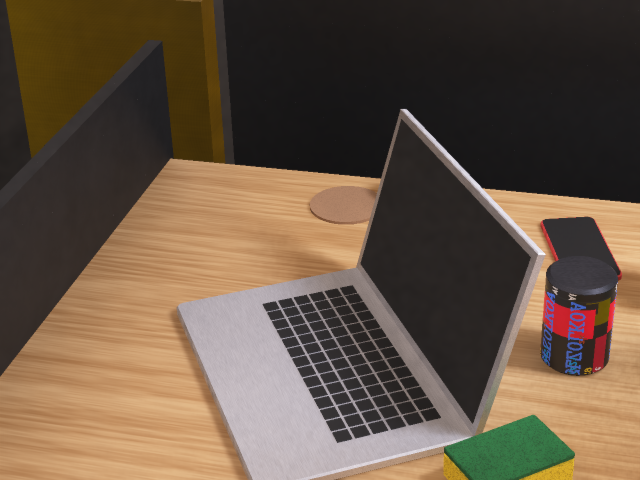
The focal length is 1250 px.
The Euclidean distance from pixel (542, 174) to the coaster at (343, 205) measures 1.6 ft.
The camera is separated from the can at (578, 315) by 4.2 ft.
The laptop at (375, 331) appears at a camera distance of 4.6 ft.
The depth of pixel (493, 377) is 4.0 ft.
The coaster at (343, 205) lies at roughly 5.5 ft from the camera.
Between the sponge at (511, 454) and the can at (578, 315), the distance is 0.6 ft.
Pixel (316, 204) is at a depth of 5.5 ft.
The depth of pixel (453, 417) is 4.2 ft.
